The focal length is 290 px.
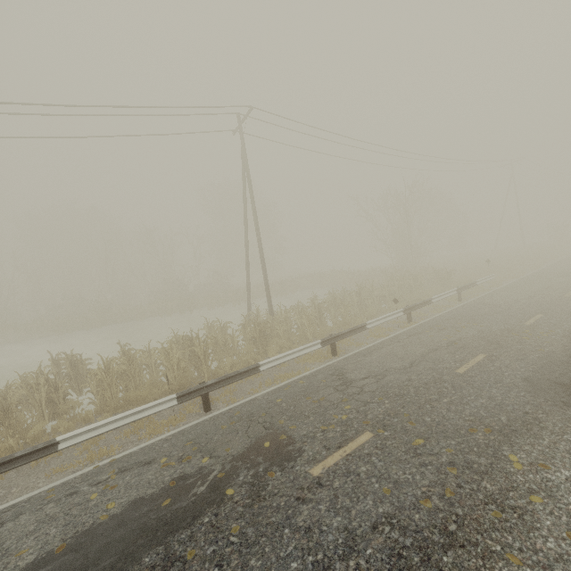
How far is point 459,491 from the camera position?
13.8 feet

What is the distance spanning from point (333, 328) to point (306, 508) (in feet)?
34.6

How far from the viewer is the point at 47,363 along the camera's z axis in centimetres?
1853

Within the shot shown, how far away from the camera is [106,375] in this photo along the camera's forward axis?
925 centimetres

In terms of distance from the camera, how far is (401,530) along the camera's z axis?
376cm

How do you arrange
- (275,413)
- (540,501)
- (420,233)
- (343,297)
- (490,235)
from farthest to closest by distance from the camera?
(490,235) → (420,233) → (343,297) → (275,413) → (540,501)

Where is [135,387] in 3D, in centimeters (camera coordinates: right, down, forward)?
(-521, 354, 989)

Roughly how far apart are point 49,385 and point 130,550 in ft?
26.0

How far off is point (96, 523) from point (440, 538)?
16.9ft

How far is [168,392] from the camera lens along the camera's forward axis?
9531 mm

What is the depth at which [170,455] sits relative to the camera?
241 inches

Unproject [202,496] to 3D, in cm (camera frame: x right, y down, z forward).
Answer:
(-139, 355, 480)

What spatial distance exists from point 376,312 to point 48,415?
14615 millimetres

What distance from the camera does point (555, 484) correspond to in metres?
4.12

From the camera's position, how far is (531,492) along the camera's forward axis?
4059 mm

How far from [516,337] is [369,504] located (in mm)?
8332

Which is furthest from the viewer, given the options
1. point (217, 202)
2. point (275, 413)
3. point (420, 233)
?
point (217, 202)

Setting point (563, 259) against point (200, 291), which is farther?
point (200, 291)

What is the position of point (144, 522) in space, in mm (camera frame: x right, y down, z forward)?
(-2217, 3714, 4477)

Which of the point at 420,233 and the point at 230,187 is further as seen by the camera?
the point at 230,187

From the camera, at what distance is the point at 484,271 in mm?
23719

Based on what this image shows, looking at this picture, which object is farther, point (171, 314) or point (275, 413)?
point (171, 314)

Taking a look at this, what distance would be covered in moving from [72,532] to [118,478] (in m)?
1.14
